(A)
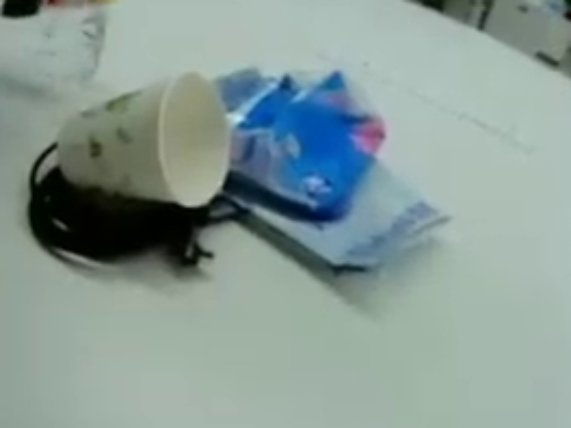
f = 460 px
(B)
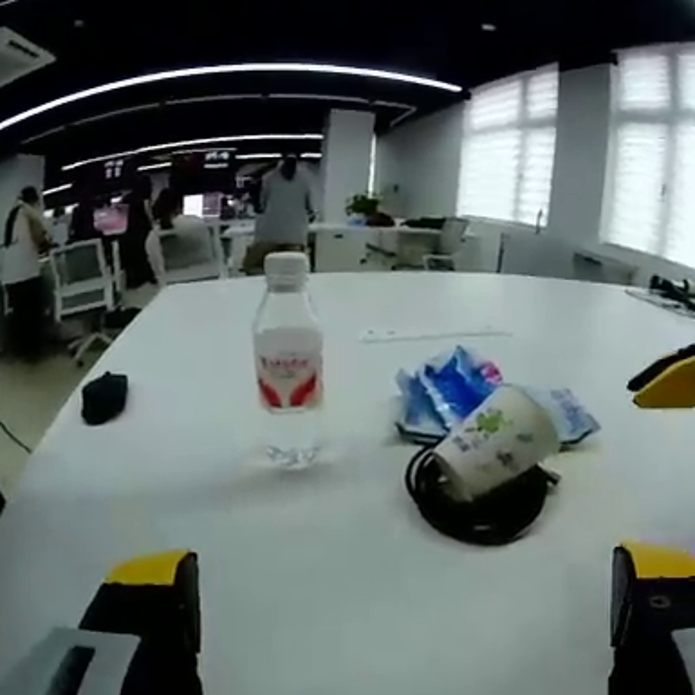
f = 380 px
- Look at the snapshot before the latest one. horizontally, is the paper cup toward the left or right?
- Left.
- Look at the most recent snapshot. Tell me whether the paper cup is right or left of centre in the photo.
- Right.
